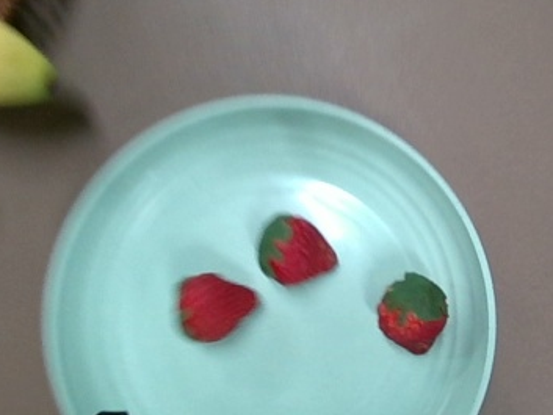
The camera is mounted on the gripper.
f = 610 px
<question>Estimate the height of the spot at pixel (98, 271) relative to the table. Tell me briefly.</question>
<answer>Its height is 1.6 cm.</answer>
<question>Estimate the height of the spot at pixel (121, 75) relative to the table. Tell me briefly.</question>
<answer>Its height is 0.0 cm.</answer>
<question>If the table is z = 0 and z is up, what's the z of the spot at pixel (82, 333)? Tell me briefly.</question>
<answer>It's 1.9 cm up.</answer>
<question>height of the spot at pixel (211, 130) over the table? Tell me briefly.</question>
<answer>It's 2.0 cm up.</answer>
